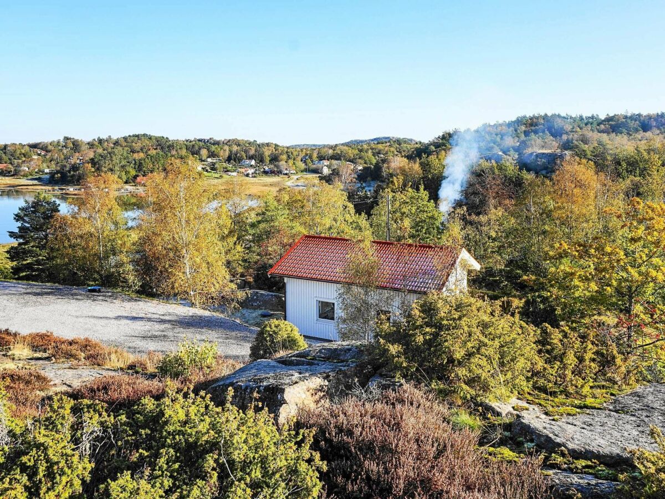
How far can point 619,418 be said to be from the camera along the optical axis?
5.55 metres

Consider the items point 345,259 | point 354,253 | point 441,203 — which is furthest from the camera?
point 441,203

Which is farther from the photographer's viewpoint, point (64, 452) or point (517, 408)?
point (517, 408)

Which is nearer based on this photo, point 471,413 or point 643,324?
point 471,413

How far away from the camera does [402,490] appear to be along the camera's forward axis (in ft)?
11.4

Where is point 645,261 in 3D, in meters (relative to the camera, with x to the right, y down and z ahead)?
(7.94, 0.30, 11.38)

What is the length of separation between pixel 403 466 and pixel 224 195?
33041mm

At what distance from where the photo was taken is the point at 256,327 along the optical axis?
70.0ft

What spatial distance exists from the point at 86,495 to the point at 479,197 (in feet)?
139

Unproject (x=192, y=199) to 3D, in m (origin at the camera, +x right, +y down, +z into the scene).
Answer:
(-7.24, -2.58, 23.14)

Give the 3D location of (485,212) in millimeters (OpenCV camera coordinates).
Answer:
(12781, -3120, 37469)

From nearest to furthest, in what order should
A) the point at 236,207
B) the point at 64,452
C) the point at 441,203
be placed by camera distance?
the point at 64,452
the point at 236,207
the point at 441,203

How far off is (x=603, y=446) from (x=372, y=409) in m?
2.41

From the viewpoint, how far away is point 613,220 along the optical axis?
2017 cm

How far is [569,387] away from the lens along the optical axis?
21.7 feet

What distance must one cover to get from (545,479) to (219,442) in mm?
2843

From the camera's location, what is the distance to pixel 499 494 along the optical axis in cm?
356

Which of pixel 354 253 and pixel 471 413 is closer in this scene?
pixel 471 413

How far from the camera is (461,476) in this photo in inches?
145

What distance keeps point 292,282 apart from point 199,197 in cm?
746

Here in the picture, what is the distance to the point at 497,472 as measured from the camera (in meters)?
3.82

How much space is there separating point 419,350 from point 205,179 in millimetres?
21496

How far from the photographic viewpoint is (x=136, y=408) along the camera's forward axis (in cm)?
425
